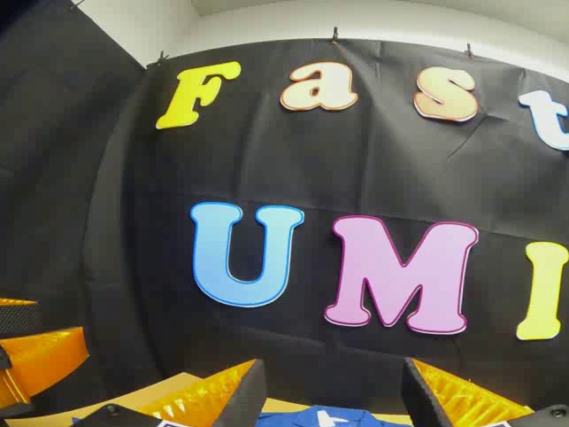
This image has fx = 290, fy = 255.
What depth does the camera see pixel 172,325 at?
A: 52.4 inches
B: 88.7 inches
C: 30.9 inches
C
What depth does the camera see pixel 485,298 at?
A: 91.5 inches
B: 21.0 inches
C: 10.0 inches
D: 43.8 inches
B
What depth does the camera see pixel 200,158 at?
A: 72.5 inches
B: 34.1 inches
B
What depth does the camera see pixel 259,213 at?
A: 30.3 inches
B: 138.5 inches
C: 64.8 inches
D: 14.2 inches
A
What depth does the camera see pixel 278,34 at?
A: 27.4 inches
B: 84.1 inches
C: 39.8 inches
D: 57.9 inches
C
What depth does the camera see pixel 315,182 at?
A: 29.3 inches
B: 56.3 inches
A
